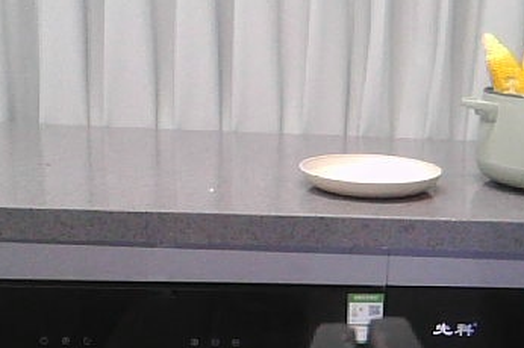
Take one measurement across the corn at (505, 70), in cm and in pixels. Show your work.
Physical span ~ 8.3 cm
Opposite edges: (493, 36), (513, 92)
Span in pixels = sqrt((513 - 493)**2 + (92 - 36)**2) = 59 px
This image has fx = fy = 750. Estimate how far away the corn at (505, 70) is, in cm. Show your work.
Distance = focal length * physical span / span in pixels = 750 * 8.3 / 59 = 105.5 cm
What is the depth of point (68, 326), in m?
0.878
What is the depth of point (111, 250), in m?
0.862
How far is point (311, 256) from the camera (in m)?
0.879
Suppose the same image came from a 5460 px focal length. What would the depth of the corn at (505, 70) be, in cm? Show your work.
Distance = focal length * physical span / span in pixels = 5460 * 8.3 / 59 = 768.1 cm
